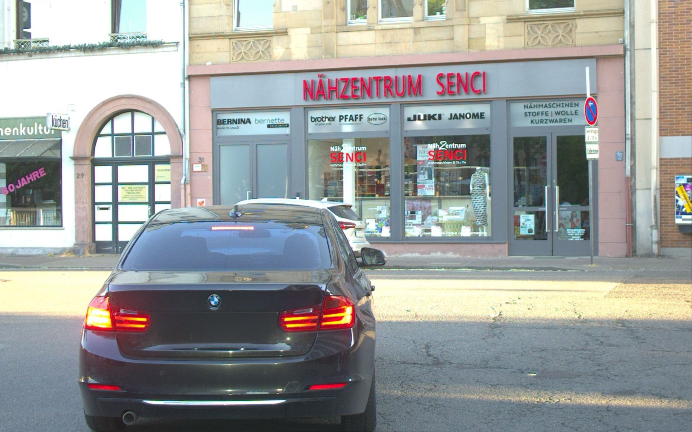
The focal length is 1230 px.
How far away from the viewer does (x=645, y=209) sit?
2681 cm

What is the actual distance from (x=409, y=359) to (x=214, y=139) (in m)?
20.1

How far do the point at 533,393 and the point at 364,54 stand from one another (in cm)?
2041

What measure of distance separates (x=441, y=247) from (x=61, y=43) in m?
15.8

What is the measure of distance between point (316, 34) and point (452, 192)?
5366 mm

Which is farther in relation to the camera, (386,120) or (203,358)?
(386,120)

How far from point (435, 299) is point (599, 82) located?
10524 mm

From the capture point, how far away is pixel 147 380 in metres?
6.73

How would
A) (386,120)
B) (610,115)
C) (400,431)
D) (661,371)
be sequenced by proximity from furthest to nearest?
(386,120)
(610,115)
(661,371)
(400,431)

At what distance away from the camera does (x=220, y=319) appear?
266 inches

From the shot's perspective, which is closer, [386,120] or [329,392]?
[329,392]

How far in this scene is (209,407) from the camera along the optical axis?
21.9 ft

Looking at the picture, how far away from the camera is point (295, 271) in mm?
6963

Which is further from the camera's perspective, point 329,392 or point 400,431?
point 400,431

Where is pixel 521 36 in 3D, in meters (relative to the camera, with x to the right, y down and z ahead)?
(3.99, -3.89, 27.66)

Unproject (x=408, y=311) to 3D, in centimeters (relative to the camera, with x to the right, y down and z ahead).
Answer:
(76, 117, 1451)

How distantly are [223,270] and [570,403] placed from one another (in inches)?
125

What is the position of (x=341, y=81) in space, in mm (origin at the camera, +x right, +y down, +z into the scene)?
(-54, -3051, 29003)

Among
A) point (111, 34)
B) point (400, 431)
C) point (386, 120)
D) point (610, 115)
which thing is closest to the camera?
point (400, 431)

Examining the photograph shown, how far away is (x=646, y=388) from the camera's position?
9287 millimetres

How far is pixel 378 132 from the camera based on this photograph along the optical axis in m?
28.9

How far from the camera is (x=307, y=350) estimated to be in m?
6.71

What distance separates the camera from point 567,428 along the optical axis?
795 centimetres
